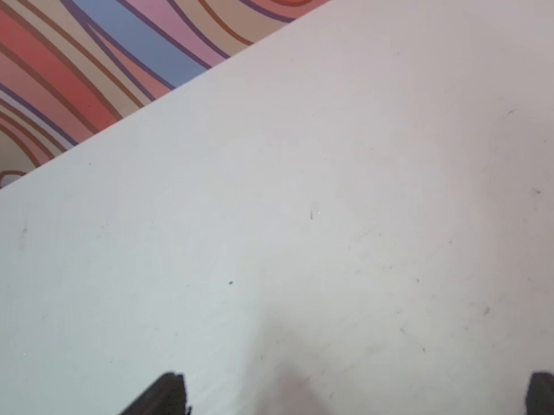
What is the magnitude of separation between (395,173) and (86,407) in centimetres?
13.6

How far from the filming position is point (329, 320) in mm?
129

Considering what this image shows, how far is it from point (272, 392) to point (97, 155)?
16.9 centimetres

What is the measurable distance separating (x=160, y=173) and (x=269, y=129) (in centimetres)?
5.9

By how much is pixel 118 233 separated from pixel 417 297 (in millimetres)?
140

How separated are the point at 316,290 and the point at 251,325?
0.025 m

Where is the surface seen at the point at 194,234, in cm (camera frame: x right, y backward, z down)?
(-3.4, -17.5, 1.0)

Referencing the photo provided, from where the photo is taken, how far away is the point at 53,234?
21.3 centimetres

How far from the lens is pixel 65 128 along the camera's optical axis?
0.311 m

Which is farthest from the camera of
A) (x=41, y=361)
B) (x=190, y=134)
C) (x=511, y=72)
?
(x=190, y=134)

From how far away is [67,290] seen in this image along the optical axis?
18.8 centimetres

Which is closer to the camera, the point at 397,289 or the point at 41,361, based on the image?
the point at 397,289

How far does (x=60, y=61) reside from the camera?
10.98 inches

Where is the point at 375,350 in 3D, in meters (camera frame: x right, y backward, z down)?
(0.031, -0.118, 0.042)

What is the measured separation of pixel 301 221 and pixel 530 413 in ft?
0.313

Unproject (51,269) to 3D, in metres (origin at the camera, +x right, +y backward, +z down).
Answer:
(-0.099, -0.199, 0.025)

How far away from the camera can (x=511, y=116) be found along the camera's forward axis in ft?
0.451

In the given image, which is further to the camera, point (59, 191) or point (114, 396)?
point (59, 191)

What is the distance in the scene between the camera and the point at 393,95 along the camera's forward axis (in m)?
0.170

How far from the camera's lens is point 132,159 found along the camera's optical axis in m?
0.222

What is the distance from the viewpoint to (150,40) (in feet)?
0.934

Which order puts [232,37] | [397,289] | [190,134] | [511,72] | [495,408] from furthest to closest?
1. [232,37]
2. [190,134]
3. [511,72]
4. [397,289]
5. [495,408]

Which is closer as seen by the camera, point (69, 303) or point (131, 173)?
point (69, 303)
